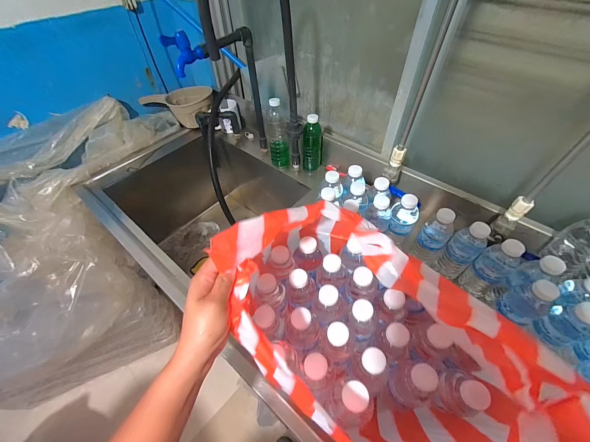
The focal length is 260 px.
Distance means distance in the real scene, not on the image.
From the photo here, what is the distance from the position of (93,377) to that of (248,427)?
75.9 cm

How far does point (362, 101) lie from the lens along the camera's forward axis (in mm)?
804

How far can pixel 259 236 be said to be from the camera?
0.301 meters

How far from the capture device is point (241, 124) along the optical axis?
1048 mm

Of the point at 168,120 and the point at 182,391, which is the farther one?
the point at 168,120

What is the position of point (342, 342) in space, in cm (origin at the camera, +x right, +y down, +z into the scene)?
(6.9, 17.6, 38.0)

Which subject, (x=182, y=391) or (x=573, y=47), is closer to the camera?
(x=182, y=391)

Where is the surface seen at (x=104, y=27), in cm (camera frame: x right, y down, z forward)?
(-65.2, -66.5, 89.8)

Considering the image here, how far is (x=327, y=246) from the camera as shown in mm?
525

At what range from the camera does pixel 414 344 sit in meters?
0.421

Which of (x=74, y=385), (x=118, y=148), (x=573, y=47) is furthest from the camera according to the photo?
(x=74, y=385)

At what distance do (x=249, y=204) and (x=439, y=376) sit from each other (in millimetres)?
995

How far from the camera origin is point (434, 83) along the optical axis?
0.638 metres

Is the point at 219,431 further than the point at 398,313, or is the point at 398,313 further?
the point at 219,431

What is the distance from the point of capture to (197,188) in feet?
3.868

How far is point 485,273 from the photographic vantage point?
19.91 inches

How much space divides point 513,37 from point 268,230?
826 millimetres

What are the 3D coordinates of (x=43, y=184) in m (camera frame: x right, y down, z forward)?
(-0.814, -0.119, 0.847)

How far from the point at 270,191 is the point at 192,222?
0.417m

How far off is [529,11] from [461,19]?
0.224m

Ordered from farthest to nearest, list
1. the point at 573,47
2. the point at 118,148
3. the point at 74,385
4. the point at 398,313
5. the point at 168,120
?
the point at 74,385
the point at 168,120
the point at 118,148
the point at 573,47
the point at 398,313

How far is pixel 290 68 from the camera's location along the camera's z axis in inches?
25.25

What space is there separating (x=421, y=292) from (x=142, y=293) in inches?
43.52
